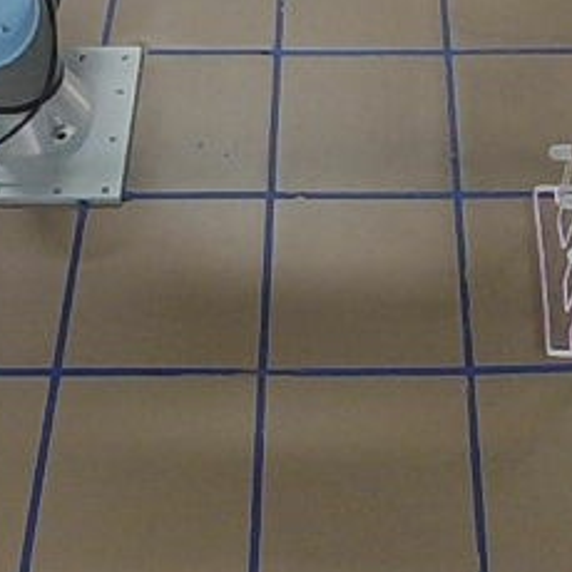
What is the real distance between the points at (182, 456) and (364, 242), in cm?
33.8
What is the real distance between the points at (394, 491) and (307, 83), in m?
0.572
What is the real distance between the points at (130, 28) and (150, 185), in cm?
27.1
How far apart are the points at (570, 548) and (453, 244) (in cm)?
38.0
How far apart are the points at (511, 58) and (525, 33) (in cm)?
5.0
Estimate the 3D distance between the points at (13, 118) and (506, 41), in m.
0.671
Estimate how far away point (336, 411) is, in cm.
103.9
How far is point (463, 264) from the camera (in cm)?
112.7
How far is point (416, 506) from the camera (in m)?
0.986
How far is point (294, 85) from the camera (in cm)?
127.0
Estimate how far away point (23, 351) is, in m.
1.075
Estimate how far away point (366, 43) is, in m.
1.305
